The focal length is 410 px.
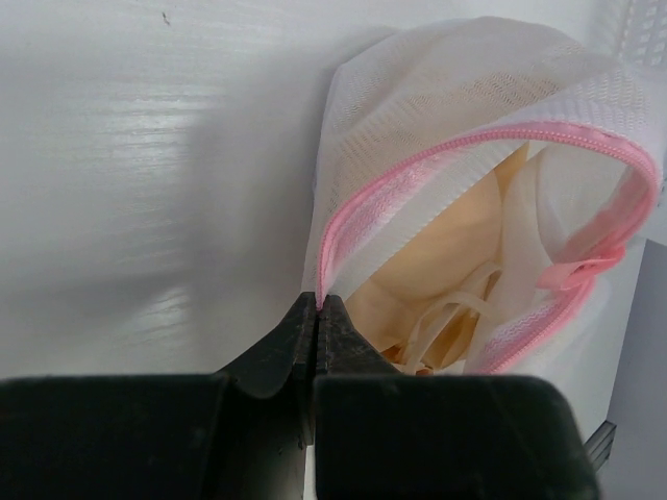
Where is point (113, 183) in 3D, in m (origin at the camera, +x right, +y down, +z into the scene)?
(-0.073, -0.024, 0.133)

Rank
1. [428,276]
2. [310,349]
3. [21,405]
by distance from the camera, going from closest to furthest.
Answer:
[21,405]
[310,349]
[428,276]

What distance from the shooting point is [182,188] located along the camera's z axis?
0.485 feet

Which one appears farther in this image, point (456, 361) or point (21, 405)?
point (456, 361)

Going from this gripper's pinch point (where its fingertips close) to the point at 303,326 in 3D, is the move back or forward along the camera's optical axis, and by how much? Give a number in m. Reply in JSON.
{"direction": "back", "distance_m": 0.043}

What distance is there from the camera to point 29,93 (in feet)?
0.38

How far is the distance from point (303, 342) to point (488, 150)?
0.09 metres

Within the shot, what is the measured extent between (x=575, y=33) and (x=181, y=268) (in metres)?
0.33

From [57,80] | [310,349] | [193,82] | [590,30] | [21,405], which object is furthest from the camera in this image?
[590,30]

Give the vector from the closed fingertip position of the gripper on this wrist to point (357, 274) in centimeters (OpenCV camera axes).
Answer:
(1.3, -1.0, -0.5)

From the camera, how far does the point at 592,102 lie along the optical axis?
0.408 ft

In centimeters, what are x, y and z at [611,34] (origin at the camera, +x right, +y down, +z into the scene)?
(23.3, -18.8, 34.2)

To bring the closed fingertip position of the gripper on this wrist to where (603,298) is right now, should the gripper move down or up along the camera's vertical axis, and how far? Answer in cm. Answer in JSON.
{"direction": "down", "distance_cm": 3.6}

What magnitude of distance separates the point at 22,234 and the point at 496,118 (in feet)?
0.51

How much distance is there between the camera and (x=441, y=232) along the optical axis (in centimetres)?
20.8

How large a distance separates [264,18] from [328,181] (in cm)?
6.6

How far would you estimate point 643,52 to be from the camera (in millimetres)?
346

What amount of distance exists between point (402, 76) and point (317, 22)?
4.2 centimetres

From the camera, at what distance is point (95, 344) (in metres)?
0.14

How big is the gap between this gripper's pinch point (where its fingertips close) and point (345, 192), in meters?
0.04

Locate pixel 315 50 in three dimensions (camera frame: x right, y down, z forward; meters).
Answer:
(-0.009, -0.086, 0.169)

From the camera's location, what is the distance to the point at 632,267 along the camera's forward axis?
1.811 feet

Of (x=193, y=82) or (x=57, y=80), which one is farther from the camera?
(x=193, y=82)

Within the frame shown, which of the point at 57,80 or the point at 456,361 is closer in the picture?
the point at 57,80

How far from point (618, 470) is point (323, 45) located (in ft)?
2.84

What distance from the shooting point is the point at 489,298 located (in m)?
0.22

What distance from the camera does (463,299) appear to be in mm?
213
